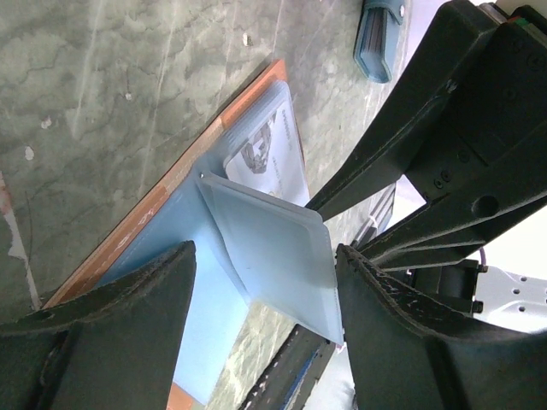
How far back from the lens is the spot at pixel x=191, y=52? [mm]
141 mm
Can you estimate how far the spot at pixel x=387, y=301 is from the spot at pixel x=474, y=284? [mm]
364 mm
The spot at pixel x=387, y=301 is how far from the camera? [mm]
86 mm
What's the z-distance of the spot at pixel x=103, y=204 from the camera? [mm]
119 mm
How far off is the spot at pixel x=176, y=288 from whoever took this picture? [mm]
123 mm
